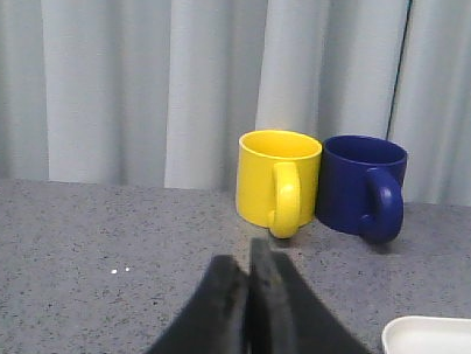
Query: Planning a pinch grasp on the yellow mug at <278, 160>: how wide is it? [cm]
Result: 8.4 centimeters
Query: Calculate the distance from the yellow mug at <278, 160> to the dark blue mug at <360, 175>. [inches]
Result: 3.3 inches
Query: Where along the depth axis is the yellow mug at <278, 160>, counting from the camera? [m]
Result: 0.570 meters
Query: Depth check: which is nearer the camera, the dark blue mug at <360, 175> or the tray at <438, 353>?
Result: The tray
